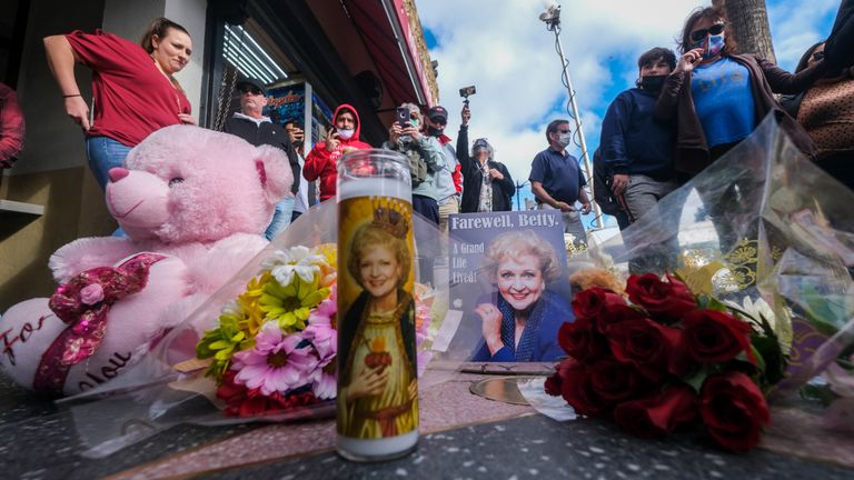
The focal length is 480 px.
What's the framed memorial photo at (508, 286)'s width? 8.7 inches
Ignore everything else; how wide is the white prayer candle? 2.1 inches
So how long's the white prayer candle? 8.8 inches
